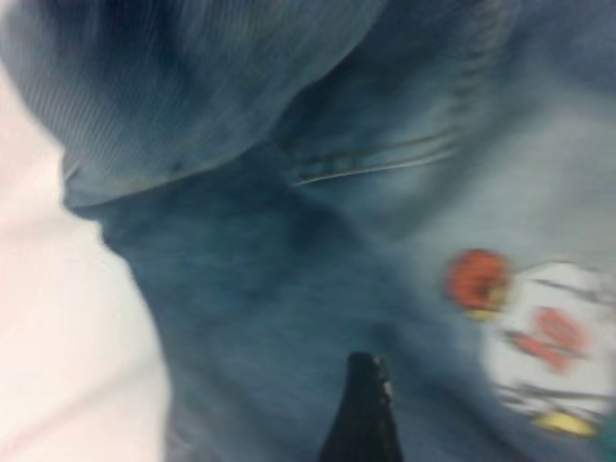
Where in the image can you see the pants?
(250, 269)

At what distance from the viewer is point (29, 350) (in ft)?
0.86

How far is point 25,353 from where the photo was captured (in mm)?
263

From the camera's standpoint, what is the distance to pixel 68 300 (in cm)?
26.4

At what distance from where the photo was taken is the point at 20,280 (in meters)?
0.27

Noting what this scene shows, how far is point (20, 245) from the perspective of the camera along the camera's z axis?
0.26 metres

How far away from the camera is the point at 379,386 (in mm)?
108

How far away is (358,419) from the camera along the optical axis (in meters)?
0.10

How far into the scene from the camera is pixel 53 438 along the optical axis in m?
0.26
